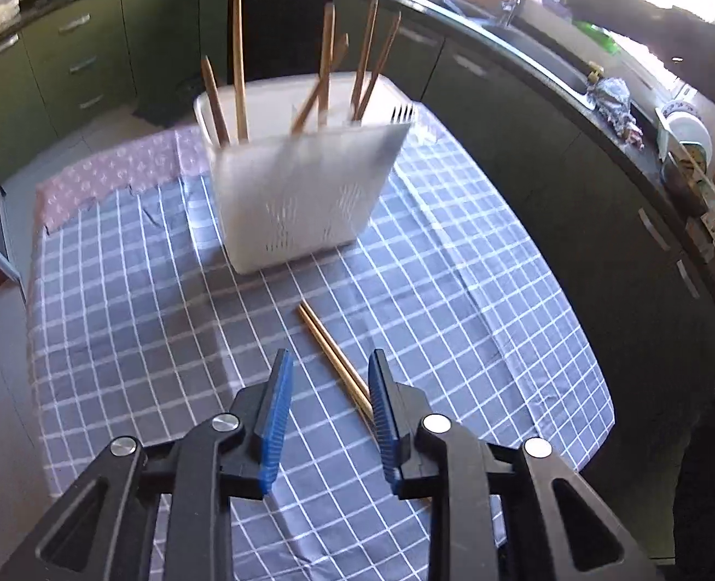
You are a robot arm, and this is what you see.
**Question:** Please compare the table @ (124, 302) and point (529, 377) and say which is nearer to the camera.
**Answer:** The table @ (124, 302) is closest.

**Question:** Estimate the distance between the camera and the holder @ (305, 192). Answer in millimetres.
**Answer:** The depth is 228 mm.

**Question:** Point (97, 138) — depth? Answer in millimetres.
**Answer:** Roughly 1168 mm.

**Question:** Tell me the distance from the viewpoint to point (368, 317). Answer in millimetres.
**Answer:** I'd say 309 mm.

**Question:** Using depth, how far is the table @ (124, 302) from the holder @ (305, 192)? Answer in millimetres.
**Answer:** ~198 mm

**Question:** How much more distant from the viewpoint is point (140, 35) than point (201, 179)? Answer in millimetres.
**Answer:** My estimate is 633 mm.

